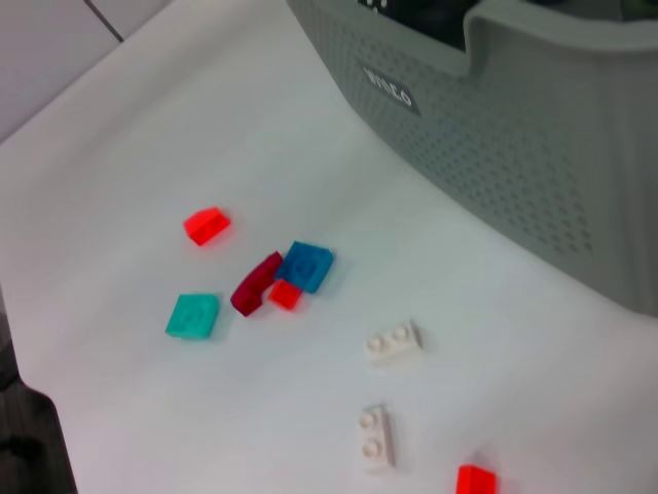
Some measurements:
Distance of the spot at x=500, y=61 from the lens? -> 21.6 centimetres
which one closer to camera, the spot at x=32, y=424 or the spot at x=523, y=93? -> the spot at x=523, y=93
Is the spot at x=536, y=454 less than 20 centimetres from the camera? -> no
What's the depth of the spot at x=563, y=386 in this frame? -> 31.8 centimetres
Give the depth of the spot at x=114, y=463 relative to the camera. -> 42.6 centimetres
What's the distance to the spot at x=522, y=381 from the camera position? -> 32.9 centimetres
Report the point-to-point distance between the spot at x=523, y=93 and the spot at x=563, y=386. -> 16.4 centimetres
